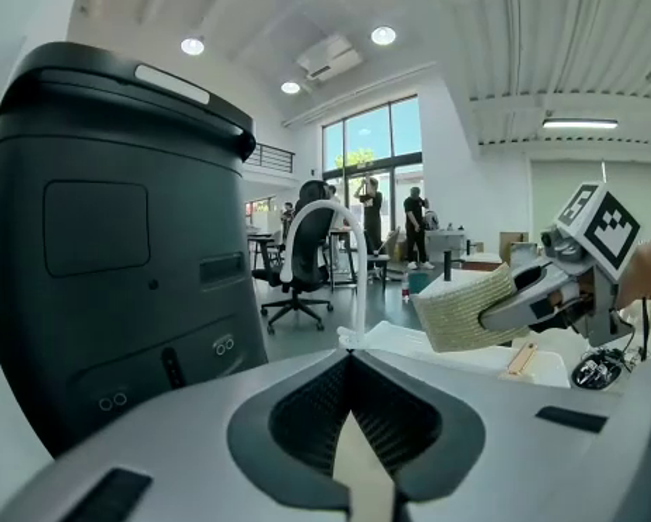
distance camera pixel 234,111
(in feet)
The camera is 1.0 feet from pixel 234,111.
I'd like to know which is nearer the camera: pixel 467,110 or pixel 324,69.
It's pixel 467,110.
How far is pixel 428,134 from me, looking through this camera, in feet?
It's roughly 12.2 feet from the lens.
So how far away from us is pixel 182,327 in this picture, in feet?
1.1 feet, roughly.
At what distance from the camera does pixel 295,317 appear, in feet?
It's about 6.1 feet away.
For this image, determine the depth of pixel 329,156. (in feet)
18.6 feet from the camera.
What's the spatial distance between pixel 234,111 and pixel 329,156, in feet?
~19.7 feet
